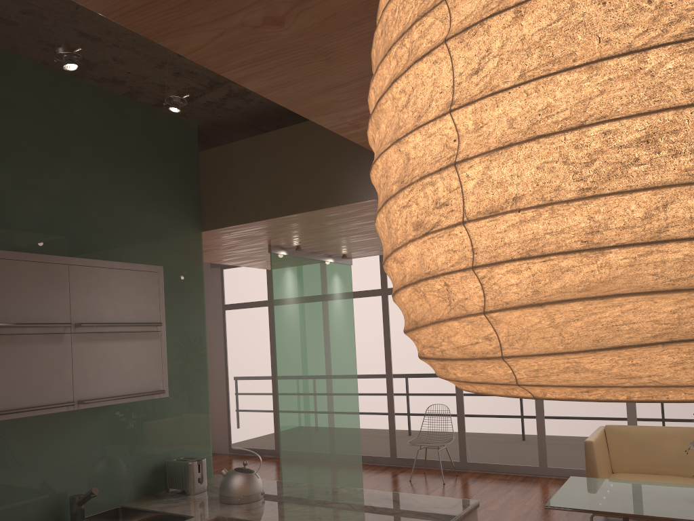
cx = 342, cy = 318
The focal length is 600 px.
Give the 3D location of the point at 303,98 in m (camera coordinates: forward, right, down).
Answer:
(2.44, -0.16, -0.90)

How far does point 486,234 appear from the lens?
0.32 m

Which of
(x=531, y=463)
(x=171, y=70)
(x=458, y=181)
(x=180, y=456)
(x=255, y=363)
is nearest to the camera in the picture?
(x=458, y=181)

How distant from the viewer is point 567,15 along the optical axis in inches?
11.3

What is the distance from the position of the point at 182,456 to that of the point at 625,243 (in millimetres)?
3893

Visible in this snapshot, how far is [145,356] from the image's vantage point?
3.28m

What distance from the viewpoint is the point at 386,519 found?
2980 millimetres

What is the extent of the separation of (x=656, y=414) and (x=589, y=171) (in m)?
7.31

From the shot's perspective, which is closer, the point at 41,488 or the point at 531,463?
the point at 41,488

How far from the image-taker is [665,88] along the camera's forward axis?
10.5 inches

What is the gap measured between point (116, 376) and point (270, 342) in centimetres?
639

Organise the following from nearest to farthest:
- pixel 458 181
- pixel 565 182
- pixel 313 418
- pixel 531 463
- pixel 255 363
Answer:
pixel 565 182 → pixel 458 181 → pixel 313 418 → pixel 531 463 → pixel 255 363

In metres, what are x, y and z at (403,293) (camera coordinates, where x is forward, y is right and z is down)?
(0.41, 0.04, -0.02)

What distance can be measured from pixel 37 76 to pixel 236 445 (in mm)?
7442

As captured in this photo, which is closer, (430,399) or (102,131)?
(102,131)

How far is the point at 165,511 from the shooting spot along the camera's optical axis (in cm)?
333

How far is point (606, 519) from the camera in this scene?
5586 mm

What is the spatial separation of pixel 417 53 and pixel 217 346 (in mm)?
10006

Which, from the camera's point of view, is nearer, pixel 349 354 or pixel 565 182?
pixel 565 182

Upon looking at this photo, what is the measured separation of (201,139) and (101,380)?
232 cm

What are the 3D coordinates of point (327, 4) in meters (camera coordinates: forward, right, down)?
(1.77, -0.05, -0.93)

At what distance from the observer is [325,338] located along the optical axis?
5600 mm

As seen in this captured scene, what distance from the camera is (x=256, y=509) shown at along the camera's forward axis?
129 inches
